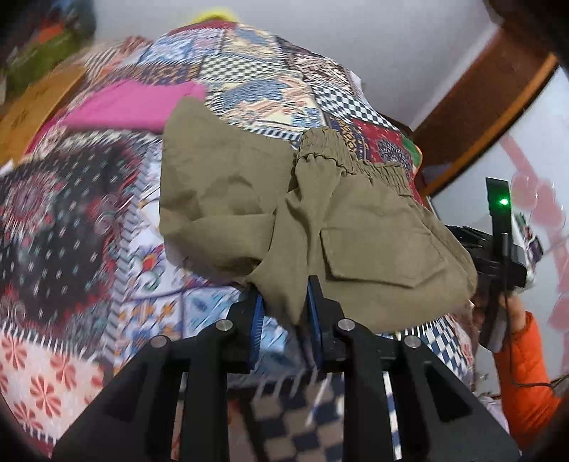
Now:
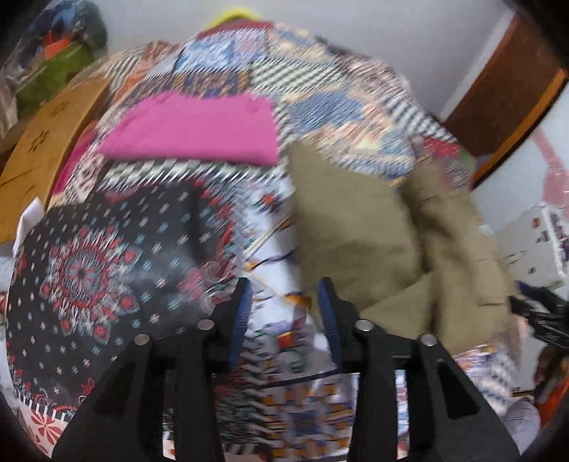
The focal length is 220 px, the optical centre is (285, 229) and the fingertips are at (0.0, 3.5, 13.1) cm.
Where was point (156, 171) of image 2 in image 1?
[98, 137]
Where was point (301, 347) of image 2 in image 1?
[157, 268]
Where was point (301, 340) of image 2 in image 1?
[159, 262]
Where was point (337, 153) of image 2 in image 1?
[243, 122]
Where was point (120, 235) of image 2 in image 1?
[58, 172]
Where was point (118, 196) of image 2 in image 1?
[67, 154]
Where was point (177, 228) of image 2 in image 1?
[96, 171]
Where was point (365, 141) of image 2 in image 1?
[276, 115]
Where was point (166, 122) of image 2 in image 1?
[117, 102]
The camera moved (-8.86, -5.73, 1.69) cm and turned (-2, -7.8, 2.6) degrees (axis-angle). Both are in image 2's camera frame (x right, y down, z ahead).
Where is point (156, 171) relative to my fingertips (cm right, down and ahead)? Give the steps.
Match in image 1: (98, 137)
Lens distortion: too large to triangulate
Depth ≈ 20.8 cm
Right of the camera ≈ -14.5 cm
Down from the camera ≈ -6.5 cm
Offset = (right, down, depth) - fingertips = (-14.5, -6.5, 20.8) - (0.0, 3.5, 13.1) = (-14.5, -10.0, 7.7) cm
Between the fingers? no
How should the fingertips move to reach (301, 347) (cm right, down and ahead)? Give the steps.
Match in image 1: (157, 268)
Lens distortion: too large to triangulate
Depth ≈ 14.5 cm
Right of the camera ≈ 1.2 cm
Down from the camera ≈ 8.7 cm
Offset = (right, down, depth) - fingertips = (1.2, 8.7, 14.5) - (0.0, 3.5, 13.1) = (1.2, 5.2, 1.4) cm
Between the fingers? no
